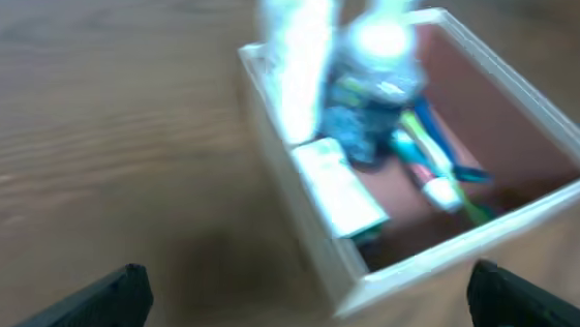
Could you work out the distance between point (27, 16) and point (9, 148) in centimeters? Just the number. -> 21.3
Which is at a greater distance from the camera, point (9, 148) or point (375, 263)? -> point (9, 148)
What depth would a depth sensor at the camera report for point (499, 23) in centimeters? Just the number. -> 46.2
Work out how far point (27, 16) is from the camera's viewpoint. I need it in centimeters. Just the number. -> 41.7
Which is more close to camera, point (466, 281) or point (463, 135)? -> point (466, 281)
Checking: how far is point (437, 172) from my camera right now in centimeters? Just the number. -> 28.3
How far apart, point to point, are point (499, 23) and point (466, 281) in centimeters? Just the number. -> 39.3
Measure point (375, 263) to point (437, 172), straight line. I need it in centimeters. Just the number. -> 9.6
